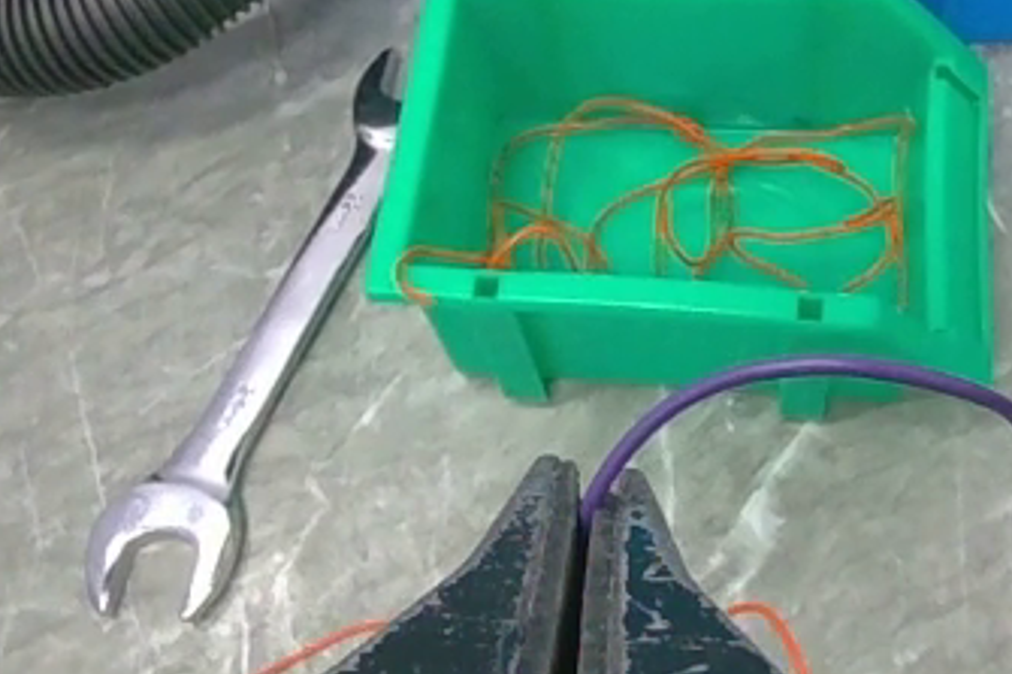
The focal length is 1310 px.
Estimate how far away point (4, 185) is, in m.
0.482
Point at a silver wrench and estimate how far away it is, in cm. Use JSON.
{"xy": [179, 509], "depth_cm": 41.6}
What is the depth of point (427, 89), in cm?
39.0
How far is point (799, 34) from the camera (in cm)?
41.5
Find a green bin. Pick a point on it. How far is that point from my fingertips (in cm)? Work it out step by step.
Where the fingertips would meet: pixel (598, 491), depth ~ 14.9 cm
Green bin: pixel (765, 49), depth ~ 42.3 cm
Ahead = object depth - fingertip depth = 42.3 - 14.9 = 27.4 cm
Right of the fingertips ~ 4.3 cm
Down from the fingertips ~ -11.1 cm
Total distance = sqrt(ahead**2 + right**2 + down**2) = sqrt(27.4**2 + 4.3**2 + (-11.1)**2) = 29.9 cm
